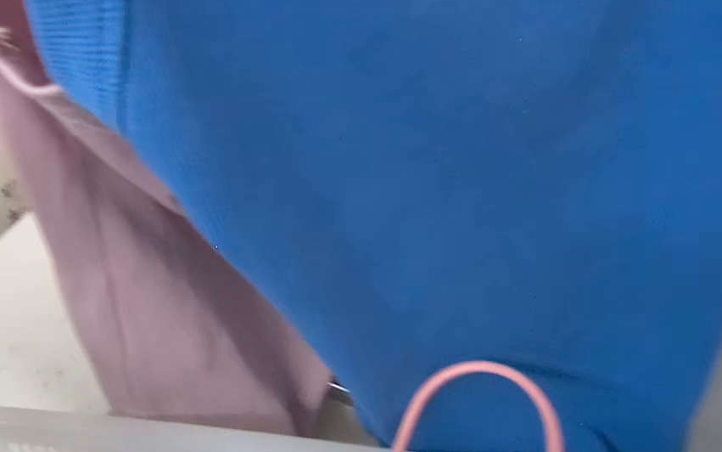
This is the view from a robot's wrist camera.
From the camera, how far is point x=254, y=268 (meters)?
0.174 meters
how far away is point x=372, y=289 from point x=254, y=268
I need it in meters.
0.061 meters
Is the separation between point x=310, y=292 and the camera under 0.13 meters? Return a boolean.
false
depth from camera for point x=427, y=143
I need it in meters.
0.214 meters
Now find how far point x=427, y=143 is from point x=590, y=154. I need it in meters.
0.071 meters
How much further from the camera does point x=372, y=289 appear to be than point x=236, y=199 (meters)?
0.058 meters
Please tell me the depth of point x=36, y=31 as seen from the camera. I need it in meters.
0.128 meters
